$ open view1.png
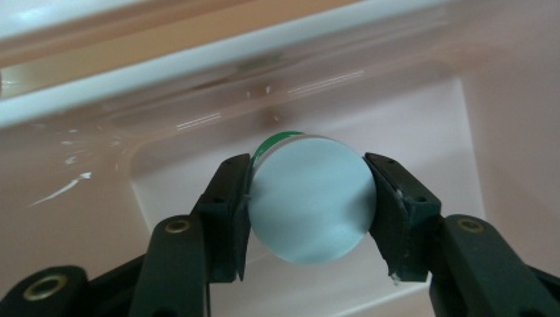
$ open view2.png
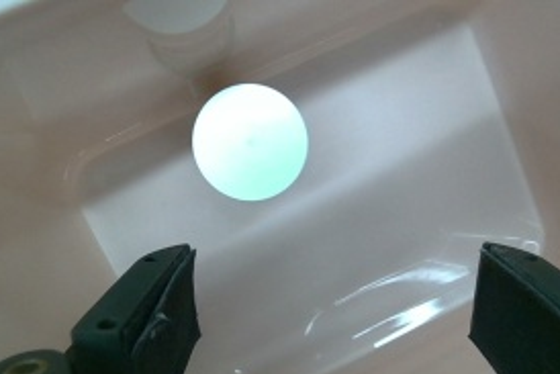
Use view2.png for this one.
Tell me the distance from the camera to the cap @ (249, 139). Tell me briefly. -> It's 15.3 cm away.
